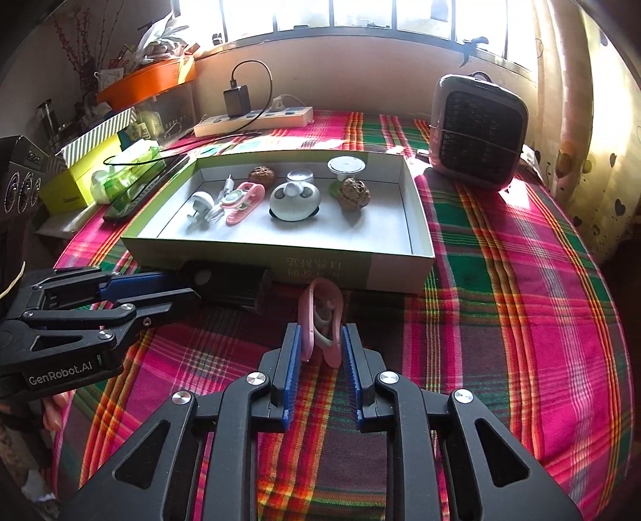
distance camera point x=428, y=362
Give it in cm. 12.7
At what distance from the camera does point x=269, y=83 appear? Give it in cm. 47.3
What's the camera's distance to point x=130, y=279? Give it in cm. 12.6
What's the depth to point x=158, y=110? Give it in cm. 40.1
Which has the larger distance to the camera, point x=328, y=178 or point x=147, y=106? point x=147, y=106
